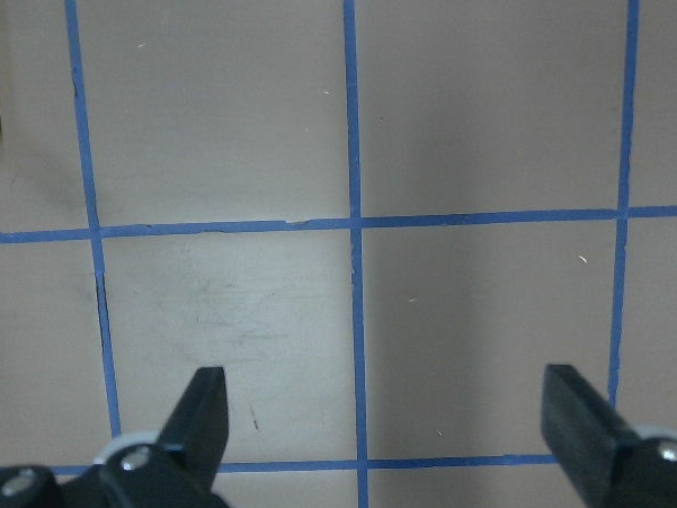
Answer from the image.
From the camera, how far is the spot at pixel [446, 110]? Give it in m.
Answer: 0.458 m
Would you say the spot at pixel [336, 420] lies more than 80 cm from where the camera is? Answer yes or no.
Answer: no
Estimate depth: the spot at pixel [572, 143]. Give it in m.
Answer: 0.458 m
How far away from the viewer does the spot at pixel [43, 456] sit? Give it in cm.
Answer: 52.6 cm
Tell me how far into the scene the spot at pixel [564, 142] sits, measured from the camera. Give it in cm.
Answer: 45.8 cm
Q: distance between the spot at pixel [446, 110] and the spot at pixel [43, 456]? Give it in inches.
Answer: 20.1 in
